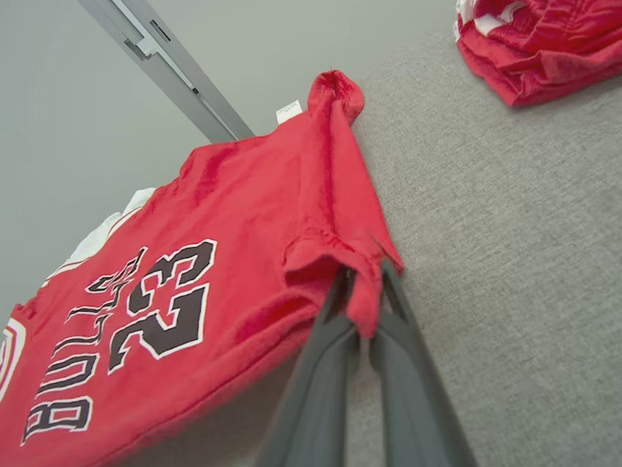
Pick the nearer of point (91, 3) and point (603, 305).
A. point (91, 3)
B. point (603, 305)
B
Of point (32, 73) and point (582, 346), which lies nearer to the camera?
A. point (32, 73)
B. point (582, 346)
B
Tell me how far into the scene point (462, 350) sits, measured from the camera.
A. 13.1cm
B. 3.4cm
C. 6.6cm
A
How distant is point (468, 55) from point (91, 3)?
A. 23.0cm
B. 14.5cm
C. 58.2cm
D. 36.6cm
C
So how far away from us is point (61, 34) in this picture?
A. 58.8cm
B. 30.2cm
A
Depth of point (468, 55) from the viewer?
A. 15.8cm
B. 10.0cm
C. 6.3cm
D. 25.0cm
D
